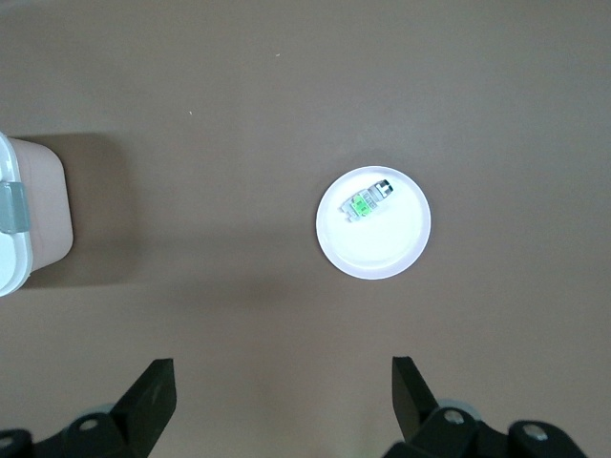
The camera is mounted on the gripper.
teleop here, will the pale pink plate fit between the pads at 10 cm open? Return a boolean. False
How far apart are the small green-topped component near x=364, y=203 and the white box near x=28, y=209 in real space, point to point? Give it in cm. 46.9 cm.
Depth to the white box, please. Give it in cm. 48.5 cm.
